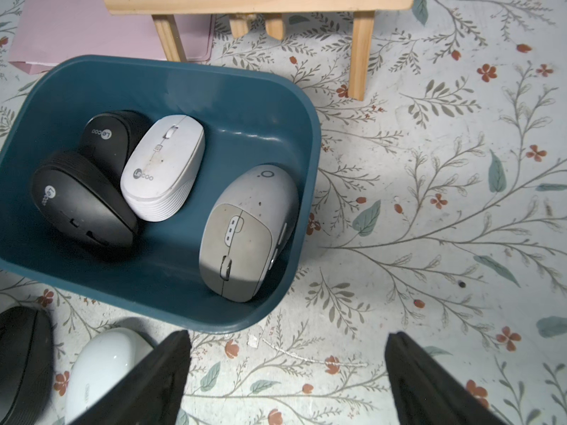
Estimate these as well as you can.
Where in the image can you see a ribbed white mouse?

(163,165)

does the gripper's pointing line pass within 1 centimeter of the grey mouse at (244,236)
Yes or no?

No.

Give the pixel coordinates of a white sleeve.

I'd need a view that shows the white sleeve, and this one doesn't.

